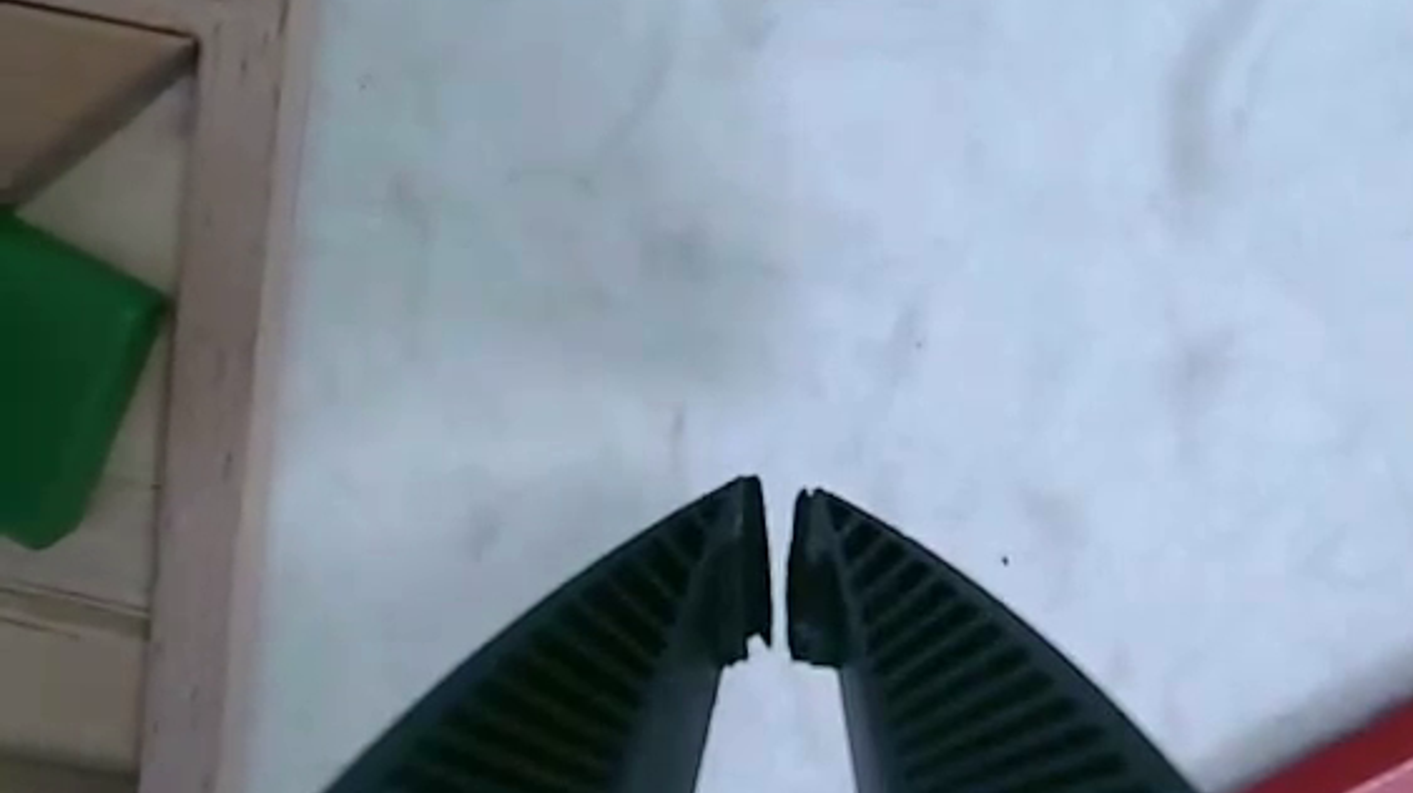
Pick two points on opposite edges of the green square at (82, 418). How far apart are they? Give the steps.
Actual span ≈ 3.6 cm
Edge pixels: (82, 252), (82, 520)
Span in pixels = 520 - 252 = 268 px
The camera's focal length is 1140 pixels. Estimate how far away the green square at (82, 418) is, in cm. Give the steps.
Depth = focal length · actual span / span in pixels = 1140 · 3.6 / 268 = 15.3 cm
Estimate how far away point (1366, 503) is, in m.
0.146
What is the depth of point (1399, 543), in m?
0.148
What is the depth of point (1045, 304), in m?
0.142
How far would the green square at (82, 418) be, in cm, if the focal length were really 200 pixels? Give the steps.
Depth = focal length · actual span / span in pixels = 200 · 3.6 / 268 = 2.7 cm
